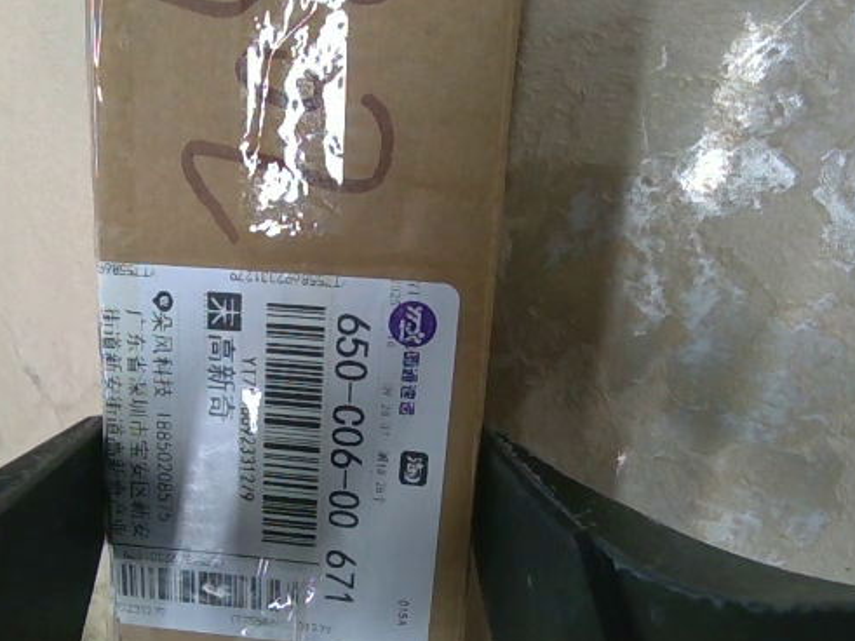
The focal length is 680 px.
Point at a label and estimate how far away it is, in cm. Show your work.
Position in the image: (276, 403)
Opposite edges: (106, 448), (443, 472)
Size in the image = √((443 - 106)² + (472 - 448)²) = 338 px
Actual size ≈ 6.2 cm
Depth = focal length × actual size / size in the image = 680 × 6.2 / 338 = 12.5 cm
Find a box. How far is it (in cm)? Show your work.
Position in the image: (303, 56)
Opposite edges: (103, 317), (490, 317)
Size in the image = 490 - 103 = 387 px
Actual size ≈ 6.8 cm
Depth = focal length × actual size / size in the image = 680 × 6.8 / 387 = 11.9 cm
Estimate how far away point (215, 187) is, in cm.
11.5
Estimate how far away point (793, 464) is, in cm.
14.5
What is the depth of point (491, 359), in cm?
18.3
